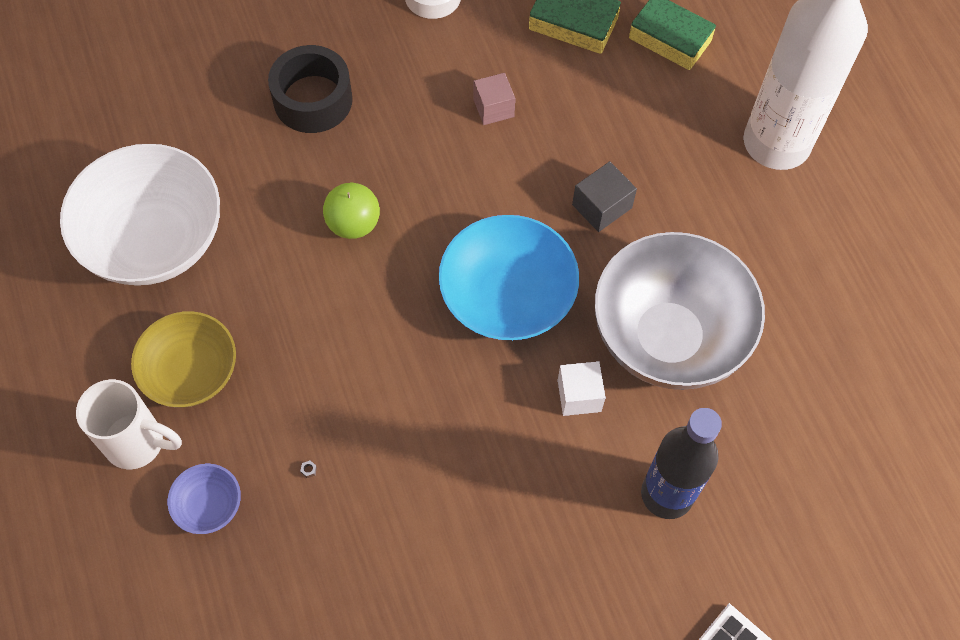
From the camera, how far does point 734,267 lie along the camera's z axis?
1387 mm

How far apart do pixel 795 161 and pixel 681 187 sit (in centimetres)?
14.7

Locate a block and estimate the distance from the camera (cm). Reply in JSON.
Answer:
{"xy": [604, 196], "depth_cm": 143.9}

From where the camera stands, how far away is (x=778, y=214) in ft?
4.877

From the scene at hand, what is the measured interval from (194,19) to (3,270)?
0.426m

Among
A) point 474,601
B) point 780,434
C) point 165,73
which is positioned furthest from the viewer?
point 165,73

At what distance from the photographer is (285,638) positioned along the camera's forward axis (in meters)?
1.263

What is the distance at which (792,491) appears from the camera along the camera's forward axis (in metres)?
1.337

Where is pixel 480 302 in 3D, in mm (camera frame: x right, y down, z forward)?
(1, -21, 1426)

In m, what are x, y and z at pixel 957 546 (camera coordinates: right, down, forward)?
(0.526, 0.249, 1.312)

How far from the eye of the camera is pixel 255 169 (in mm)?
1505

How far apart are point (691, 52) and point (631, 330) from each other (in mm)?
397

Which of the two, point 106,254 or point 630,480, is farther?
point 106,254

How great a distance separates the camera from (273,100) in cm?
151.0

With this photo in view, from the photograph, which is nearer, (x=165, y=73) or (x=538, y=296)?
(x=538, y=296)

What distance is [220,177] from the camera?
150.0 centimetres

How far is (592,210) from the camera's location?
1.448 m

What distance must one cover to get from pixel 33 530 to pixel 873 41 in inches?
48.04
